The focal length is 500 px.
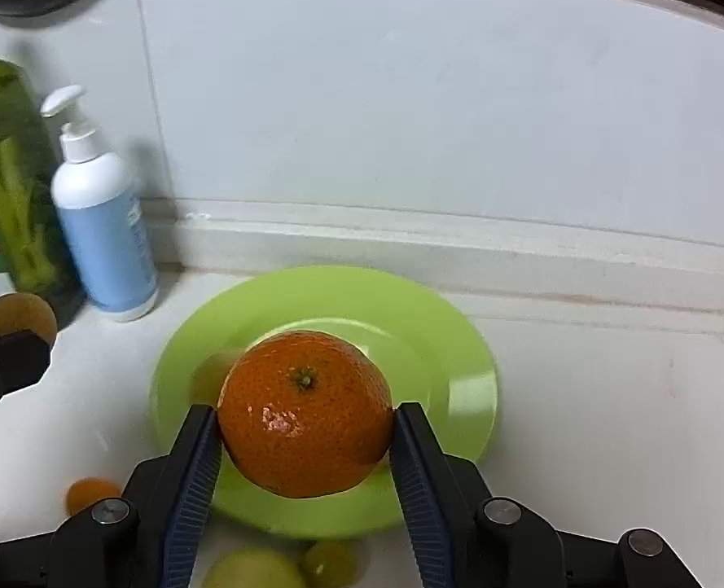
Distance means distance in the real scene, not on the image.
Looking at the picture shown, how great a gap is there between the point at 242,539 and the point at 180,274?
25.0 centimetres

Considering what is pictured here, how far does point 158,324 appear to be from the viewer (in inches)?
14.54

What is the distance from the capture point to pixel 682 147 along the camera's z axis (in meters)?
0.32

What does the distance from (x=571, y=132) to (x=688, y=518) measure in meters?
0.28

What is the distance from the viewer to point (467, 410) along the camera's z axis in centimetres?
29.7

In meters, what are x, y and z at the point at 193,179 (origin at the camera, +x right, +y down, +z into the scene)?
(-0.136, -0.093, 0.385)

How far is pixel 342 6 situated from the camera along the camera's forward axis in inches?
11.40

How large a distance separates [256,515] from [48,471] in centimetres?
14.5

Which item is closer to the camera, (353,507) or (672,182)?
(353,507)

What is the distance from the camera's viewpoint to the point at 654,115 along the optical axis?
0.31 metres

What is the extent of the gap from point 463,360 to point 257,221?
0.655 feet

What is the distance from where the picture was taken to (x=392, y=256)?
15.62 inches

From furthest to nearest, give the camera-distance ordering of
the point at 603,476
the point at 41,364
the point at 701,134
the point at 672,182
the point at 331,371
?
the point at 672,182, the point at 701,134, the point at 603,476, the point at 41,364, the point at 331,371

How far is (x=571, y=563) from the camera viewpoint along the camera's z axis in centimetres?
7.2

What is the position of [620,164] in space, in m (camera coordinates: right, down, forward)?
(0.200, -0.096, 0.339)

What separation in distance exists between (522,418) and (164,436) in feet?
0.74

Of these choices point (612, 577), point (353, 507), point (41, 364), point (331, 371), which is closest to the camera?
point (612, 577)

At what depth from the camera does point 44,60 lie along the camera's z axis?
0.32 meters

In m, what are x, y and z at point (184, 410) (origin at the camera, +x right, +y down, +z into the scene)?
(-0.107, 0.072, 0.287)

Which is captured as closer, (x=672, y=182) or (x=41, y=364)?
(x=41, y=364)

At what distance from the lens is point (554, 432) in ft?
1.00

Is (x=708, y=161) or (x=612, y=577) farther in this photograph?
(x=708, y=161)

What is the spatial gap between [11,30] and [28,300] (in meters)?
0.32
